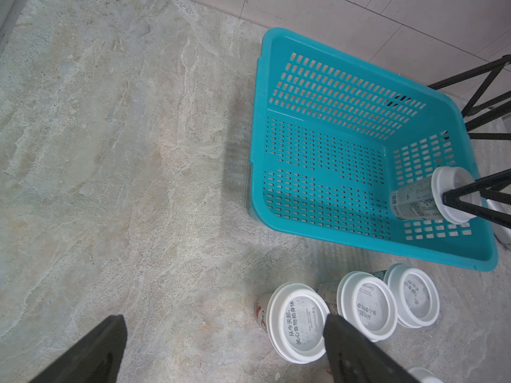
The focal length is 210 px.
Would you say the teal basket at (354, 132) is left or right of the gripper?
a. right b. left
a
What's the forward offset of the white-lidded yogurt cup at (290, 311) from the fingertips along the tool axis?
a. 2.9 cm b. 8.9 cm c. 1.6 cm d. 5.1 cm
b
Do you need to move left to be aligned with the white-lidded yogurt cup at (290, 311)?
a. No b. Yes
a
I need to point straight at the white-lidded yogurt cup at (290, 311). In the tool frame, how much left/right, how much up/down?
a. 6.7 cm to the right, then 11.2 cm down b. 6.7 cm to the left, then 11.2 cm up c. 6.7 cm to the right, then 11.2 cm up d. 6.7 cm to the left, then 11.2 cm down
a
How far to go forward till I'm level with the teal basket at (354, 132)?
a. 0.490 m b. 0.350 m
b
